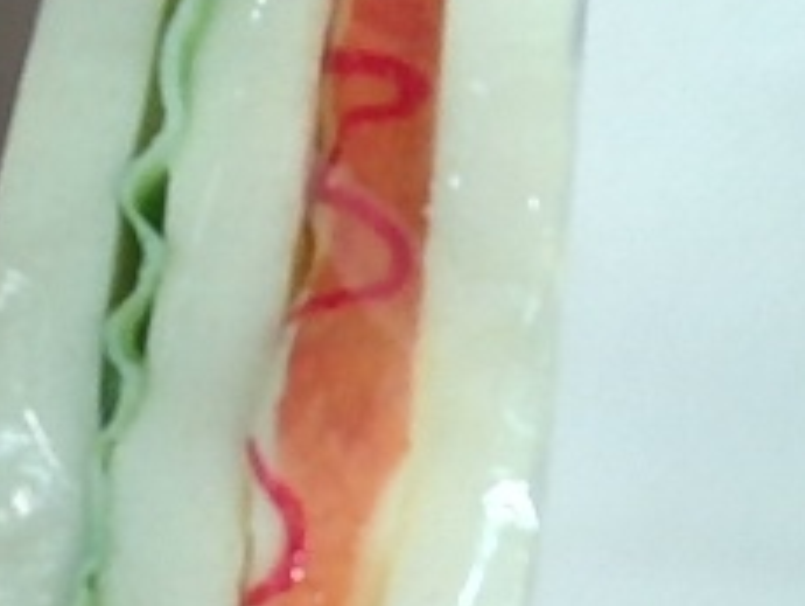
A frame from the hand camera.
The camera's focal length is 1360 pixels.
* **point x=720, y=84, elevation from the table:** 0.000 m
